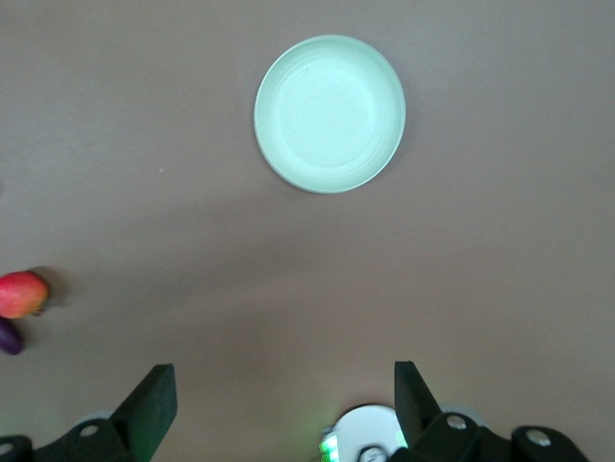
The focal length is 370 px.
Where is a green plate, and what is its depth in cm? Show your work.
Pixel: (330, 114)
Endpoints: (329, 35), (329, 192)
Apparent size = 192 − 35 = 157 px
True size ≈ 22.8 cm
Distance = focal length × true size / apparent size = 370 × 22.8 / 157 = 53.7 cm
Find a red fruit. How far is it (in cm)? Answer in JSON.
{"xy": [20, 294], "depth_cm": 61.0}
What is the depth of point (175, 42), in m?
0.553
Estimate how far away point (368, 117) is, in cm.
56.8
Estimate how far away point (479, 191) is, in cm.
59.8
